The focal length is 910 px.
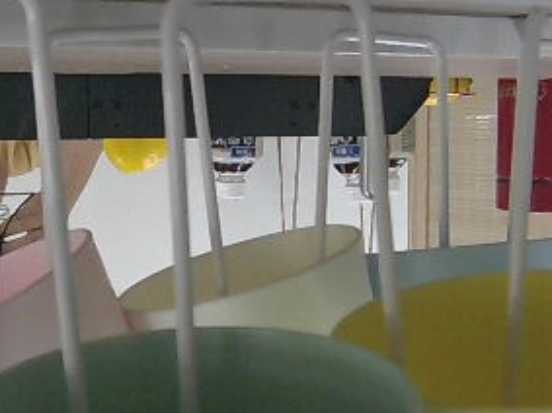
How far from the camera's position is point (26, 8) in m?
0.148

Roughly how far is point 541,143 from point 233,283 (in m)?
0.646

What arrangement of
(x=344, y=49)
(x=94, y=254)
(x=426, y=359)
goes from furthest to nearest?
(x=344, y=49)
(x=94, y=254)
(x=426, y=359)

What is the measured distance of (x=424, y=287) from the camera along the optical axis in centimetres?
21.1

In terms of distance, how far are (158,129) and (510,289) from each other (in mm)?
480

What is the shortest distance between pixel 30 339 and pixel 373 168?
90 millimetres

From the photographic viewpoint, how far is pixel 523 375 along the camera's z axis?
20.2cm

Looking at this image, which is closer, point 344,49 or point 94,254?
point 94,254

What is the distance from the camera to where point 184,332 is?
160 millimetres

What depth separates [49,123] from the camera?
0.494ft

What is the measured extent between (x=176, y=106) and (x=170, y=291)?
0.115m

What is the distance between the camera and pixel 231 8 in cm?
27.6

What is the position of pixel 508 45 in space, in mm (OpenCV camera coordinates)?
(82, -57, 331)

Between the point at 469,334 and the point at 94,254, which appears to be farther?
the point at 94,254

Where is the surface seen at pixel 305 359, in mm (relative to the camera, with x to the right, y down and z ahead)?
(5, 28, 165)

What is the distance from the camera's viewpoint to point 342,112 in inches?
28.39

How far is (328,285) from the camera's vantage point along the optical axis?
0.245m

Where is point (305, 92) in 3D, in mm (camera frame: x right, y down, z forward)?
(22, -88, 702)

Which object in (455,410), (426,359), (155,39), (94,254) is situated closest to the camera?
(455,410)

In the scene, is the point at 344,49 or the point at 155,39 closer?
the point at 155,39

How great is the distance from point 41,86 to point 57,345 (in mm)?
86

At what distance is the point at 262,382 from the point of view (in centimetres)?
16.9

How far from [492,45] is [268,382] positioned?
0.198m
